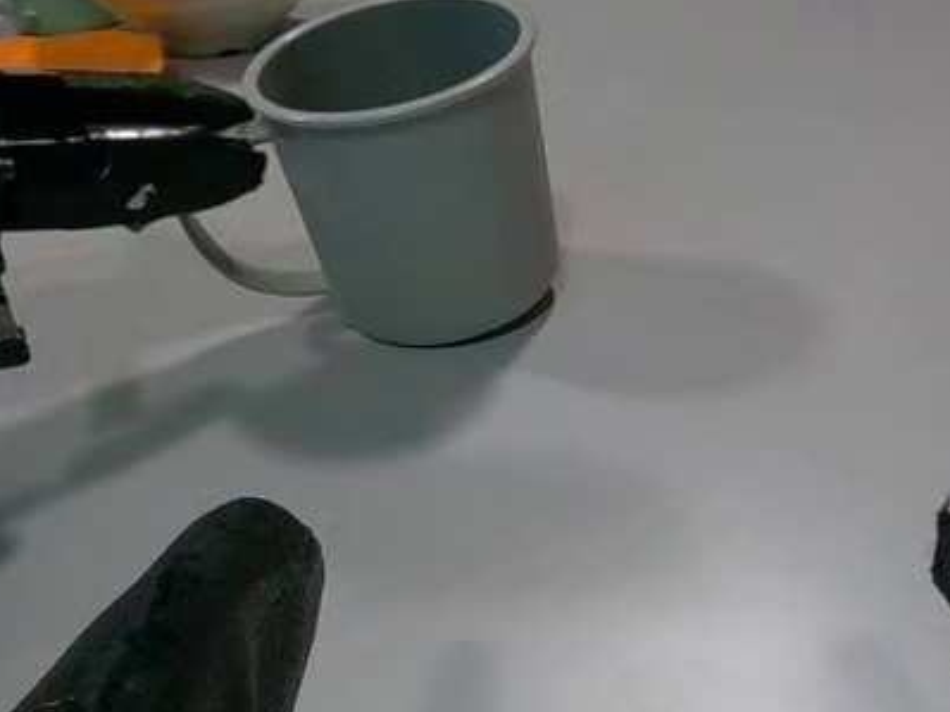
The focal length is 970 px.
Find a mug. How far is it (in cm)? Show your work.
Location: (465, 236)
Edge pixels: (348, 11), (384, 340)
Size in the image = √((384 − 348)² + (340 − 11)²) = 331 px
Physical size ≈ 10.3 cm
Depth = focal length × physical size ÷ size in the image = 970 × 10.3 ÷ 331 = 30.2 cm
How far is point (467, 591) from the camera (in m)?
0.23
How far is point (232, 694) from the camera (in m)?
0.08
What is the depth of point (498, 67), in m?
0.26
